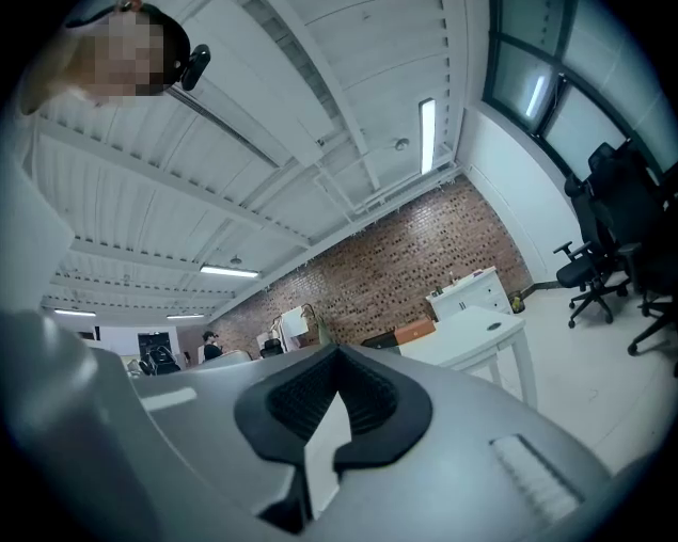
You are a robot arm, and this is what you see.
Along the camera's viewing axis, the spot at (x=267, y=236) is 281 cm out.
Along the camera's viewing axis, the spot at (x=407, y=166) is 235 cm out.
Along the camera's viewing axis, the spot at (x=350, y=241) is 305 cm out.
